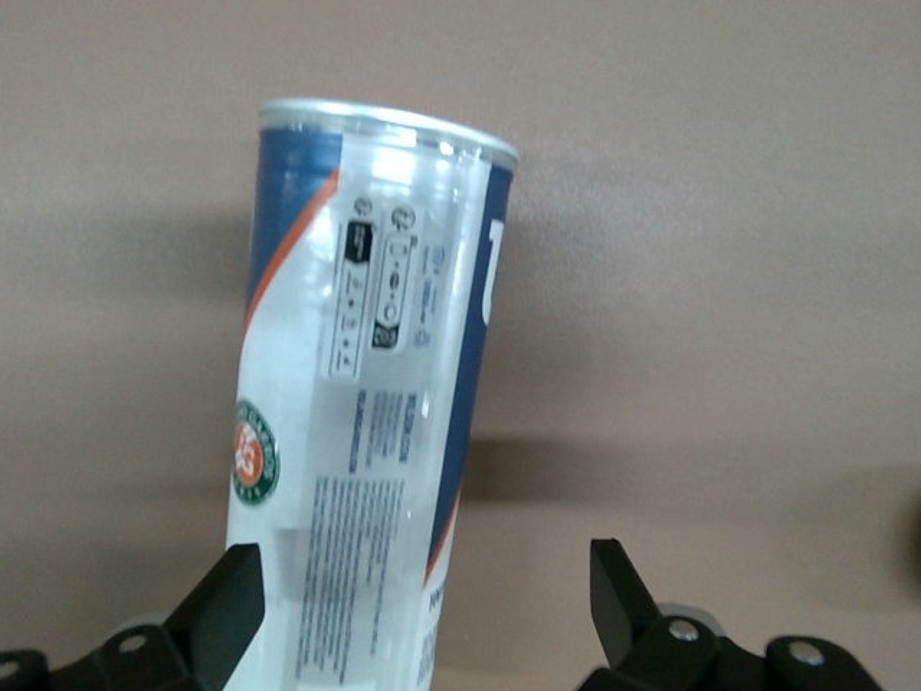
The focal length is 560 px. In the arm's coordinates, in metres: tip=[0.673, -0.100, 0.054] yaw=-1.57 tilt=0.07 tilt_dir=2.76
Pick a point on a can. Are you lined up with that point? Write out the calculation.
Can: at (367, 389)
Spot straight below the gripper: (427, 550)
Offset right in the image ≈ -0.013 m
Offset up in the image ≈ 0.052 m
Image right, in the arm's axes = (cos(yaw), sin(yaw)) = (cos(-1.57), sin(-1.57)) = (0.001, -1.000)
Image up, in the arm's axes = (-sin(yaw), cos(yaw)) = (1.000, 0.001)
Move = offset right × image right + offset up × image up = -0.013 × (0.001, -1.000) + 0.052 × (1.000, 0.001) = (0.052, 0.013) m
Goal = tip + move = (0.673, -0.100) + (0.052, 0.013) = (0.725, -0.087) m
Distance to move = √(0.052² + 0.013²) = 0.054 m
Lined up (within 0.02 m)? 0.054 ≥ 0.02, so no
